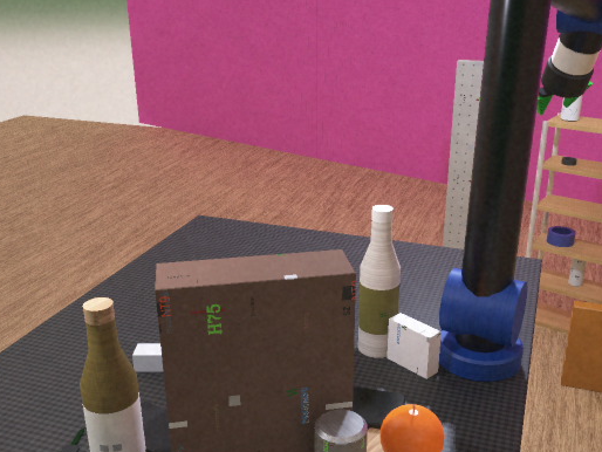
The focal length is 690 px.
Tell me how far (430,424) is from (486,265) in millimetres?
257

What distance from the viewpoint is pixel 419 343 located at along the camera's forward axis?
97.9cm

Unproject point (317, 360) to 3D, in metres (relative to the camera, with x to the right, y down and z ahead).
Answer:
(0.017, 0.136, 0.694)

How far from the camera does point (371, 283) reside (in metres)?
1.001

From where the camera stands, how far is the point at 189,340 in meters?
0.661

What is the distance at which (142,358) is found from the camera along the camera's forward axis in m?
1.007

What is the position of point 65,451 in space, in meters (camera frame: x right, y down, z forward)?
(-0.289, 0.277, 0.849)

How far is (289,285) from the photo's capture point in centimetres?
65.8

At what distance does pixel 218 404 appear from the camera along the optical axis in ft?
2.272

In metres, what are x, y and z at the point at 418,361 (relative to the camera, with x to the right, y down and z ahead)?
(0.171, 0.196, 0.990)

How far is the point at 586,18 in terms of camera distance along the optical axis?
3.418 ft

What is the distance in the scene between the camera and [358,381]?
0.986 meters

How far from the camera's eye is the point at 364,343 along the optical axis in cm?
104.4
